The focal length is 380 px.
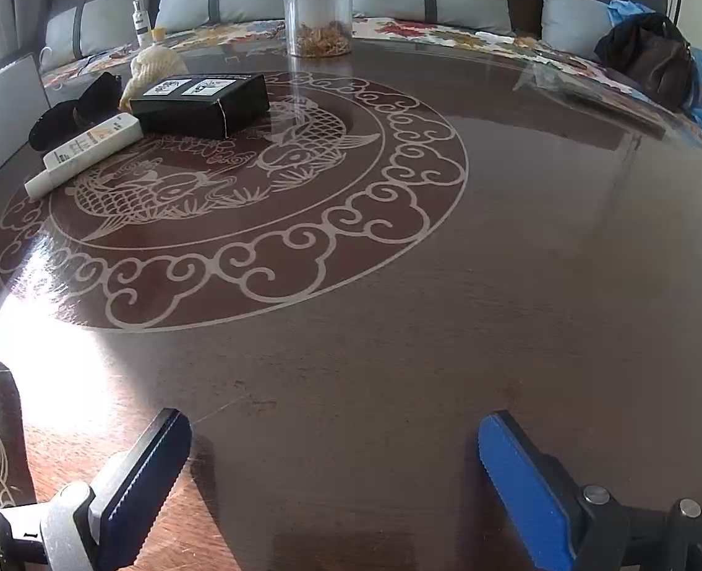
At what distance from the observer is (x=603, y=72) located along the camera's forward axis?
2.810ft

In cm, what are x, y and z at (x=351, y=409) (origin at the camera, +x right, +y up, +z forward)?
(0.0, -4.1, 12.3)

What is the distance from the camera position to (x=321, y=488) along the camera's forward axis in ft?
0.344

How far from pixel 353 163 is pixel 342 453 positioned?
0.558 feet

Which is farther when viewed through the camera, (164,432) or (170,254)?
(170,254)

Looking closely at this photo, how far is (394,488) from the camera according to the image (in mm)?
105

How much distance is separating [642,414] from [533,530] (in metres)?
0.091

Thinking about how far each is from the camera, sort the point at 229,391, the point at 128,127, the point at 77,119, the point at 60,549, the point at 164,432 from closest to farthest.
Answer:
the point at 60,549 → the point at 164,432 → the point at 229,391 → the point at 128,127 → the point at 77,119

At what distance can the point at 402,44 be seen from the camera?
18.22 inches

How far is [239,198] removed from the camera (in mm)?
201

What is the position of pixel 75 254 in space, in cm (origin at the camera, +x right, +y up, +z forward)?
(-15.5, 2.0, 17.4)

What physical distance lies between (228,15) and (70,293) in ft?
4.084

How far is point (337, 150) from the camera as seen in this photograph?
0.236 metres

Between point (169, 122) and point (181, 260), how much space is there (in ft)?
0.501

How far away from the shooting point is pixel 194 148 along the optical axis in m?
0.244

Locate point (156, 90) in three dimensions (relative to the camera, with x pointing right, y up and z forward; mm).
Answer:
(-156, 162, 252)

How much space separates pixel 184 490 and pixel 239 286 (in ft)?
0.286

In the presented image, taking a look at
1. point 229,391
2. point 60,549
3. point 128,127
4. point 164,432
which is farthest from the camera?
point 128,127

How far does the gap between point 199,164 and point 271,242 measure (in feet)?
0.328

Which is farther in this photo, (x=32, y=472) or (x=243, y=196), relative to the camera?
(x=243, y=196)

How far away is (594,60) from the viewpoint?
0.914 meters

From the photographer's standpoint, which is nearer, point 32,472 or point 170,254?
point 32,472

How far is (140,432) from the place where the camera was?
113 mm
